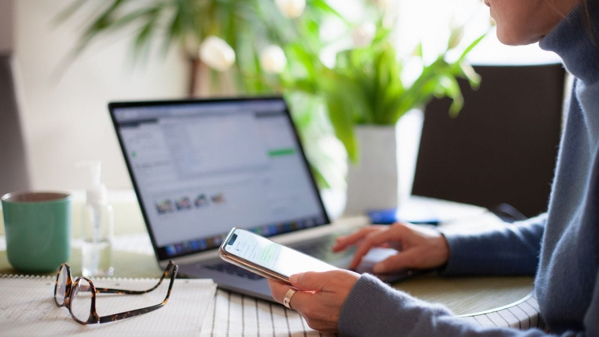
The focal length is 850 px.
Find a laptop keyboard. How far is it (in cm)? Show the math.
Pixel: (303, 247)
Edges: (203, 266), (354, 248)
Apparent size = sqrt((354 - 203)^2 + (266 - 248)^2) = 152 px
Physical size: about 21.3 cm
Depth = focal length * physical size / apparent size = 850 * 21.3 / 152 = 119.1 cm
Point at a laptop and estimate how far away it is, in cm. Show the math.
Pixel: (221, 183)
Edges: (108, 107), (347, 264)
Apparent size = sqrt((347 - 108)^2 + (264 - 107)^2) = 286 px
Physical size: about 39.8 cm
Depth = focal length * physical size / apparent size = 850 * 39.8 / 286 = 118.3 cm
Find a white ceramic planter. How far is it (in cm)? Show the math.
Pixel: (384, 164)
Edges: (358, 214), (413, 109)
Apparent size = sqrt((413 - 358)^2 + (214 - 109)^2) = 119 px
Physical size: about 19.8 cm
Depth = focal length * physical size / apparent size = 850 * 19.8 / 119 = 141.4 cm
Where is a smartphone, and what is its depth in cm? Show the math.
Pixel: (268, 256)
Edges: (221, 245), (338, 268)
Apparent size = sqrt((338 - 221)^2 + (268 - 245)^2) = 119 px
Physical size: about 13.4 cm
Depth = focal length * physical size / apparent size = 850 * 13.4 / 119 = 95.7 cm
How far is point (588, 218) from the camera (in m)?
0.861
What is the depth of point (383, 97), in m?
1.426
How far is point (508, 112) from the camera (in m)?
1.727
